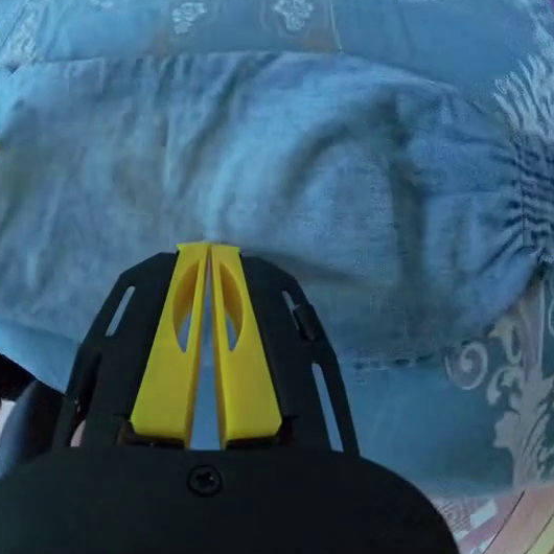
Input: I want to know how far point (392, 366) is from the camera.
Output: roughly 0.188 meters
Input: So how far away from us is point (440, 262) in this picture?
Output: roughly 0.182 meters
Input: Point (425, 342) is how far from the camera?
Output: roughly 0.184 meters
